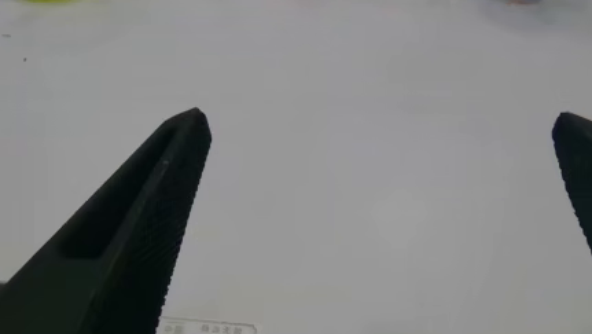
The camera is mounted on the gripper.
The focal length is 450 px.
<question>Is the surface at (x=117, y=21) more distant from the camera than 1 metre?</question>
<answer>no</answer>
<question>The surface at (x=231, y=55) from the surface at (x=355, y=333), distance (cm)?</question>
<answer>That's roughly 25.7 centimetres.</answer>
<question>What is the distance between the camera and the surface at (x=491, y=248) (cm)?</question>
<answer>25.6 centimetres or so.</answer>
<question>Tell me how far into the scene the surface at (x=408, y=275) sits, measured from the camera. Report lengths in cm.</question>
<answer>Maybe 24.6 centimetres.</answer>
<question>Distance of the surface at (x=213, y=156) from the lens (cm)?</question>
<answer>The depth is 30.8 centimetres.</answer>
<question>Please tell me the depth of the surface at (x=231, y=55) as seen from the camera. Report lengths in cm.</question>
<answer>Depth: 38.9 centimetres.</answer>
